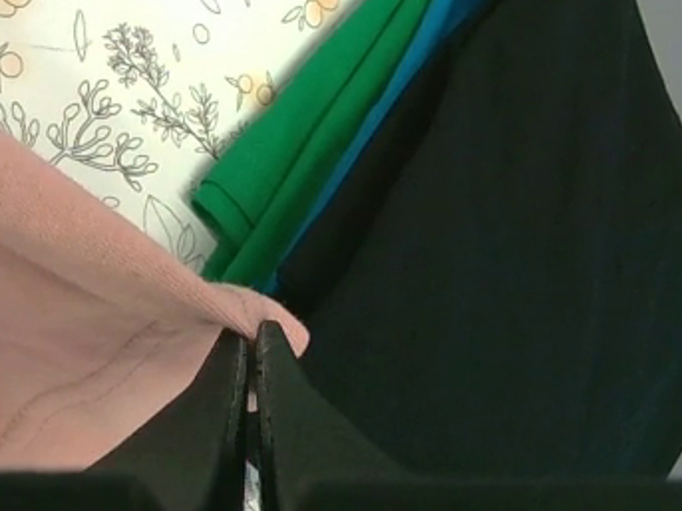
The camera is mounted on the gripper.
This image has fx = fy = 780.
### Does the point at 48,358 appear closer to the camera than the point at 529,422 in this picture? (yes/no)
Yes.

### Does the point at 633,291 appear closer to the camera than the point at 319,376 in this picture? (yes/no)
No.

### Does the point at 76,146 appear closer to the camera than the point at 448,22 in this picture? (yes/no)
Yes.

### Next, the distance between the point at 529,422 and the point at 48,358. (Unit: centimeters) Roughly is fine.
16 cm.

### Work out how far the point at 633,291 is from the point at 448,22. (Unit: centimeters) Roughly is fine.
13 cm.

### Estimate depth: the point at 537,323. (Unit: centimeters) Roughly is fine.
28 cm.

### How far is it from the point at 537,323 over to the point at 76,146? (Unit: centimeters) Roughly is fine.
16 cm.

